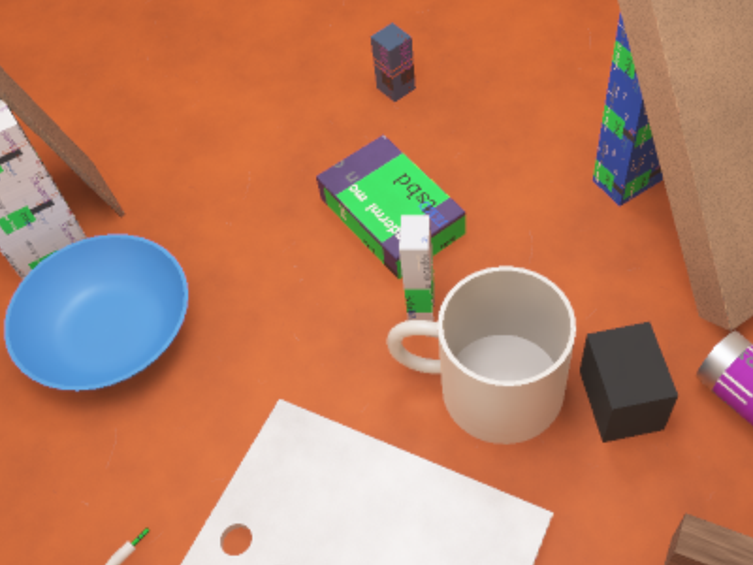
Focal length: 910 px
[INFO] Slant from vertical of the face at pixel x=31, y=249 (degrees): 0
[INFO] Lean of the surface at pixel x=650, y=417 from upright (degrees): 0
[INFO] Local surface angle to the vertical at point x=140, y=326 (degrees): 90
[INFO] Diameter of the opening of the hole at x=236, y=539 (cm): 2
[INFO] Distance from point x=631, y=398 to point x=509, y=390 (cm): 9
